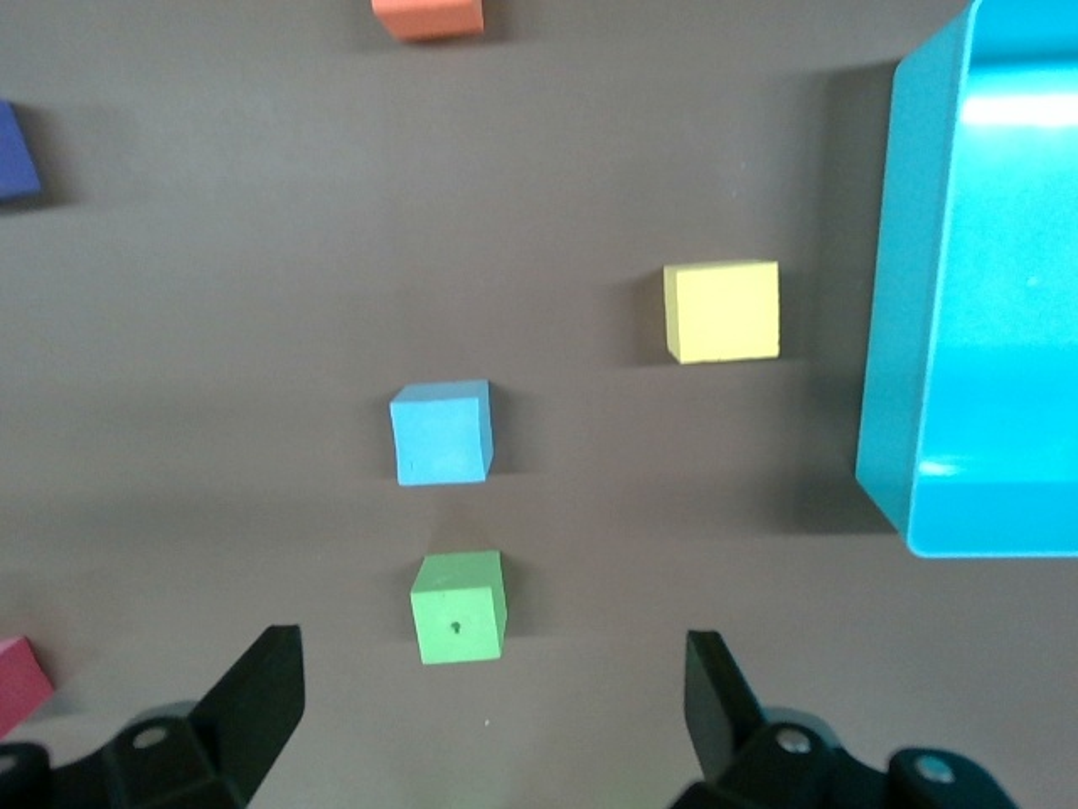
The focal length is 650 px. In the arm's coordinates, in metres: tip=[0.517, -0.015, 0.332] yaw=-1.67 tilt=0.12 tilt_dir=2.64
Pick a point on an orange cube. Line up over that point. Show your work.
Orange cube: at (421, 26)
Spot straight below the gripper: (544, 385)
Gap right in the picture ~ -0.074 m
Gap up in the picture ~ 0.241 m
Picture right, in the arm's axes = (cos(yaw), sin(yaw)) = (cos(-1.67), sin(-1.67)) = (-0.099, -0.995)
Picture up, in the arm's axes = (-sin(yaw), cos(yaw)) = (0.995, -0.099)
Move = gap right * picture right + gap up * picture up = -0.074 * (-0.099, -0.995) + 0.241 * (0.995, -0.099) = (0.247, 0.050) m
Goal = tip + move = (0.517, -0.015) + (0.247, 0.050) = (0.764, 0.035) m
Length of the move = sqrt(0.247**2 + 0.050**2) = 0.252 m
Lined up before moving (within 0.02 m)? 0.252 >= 0.02, so no
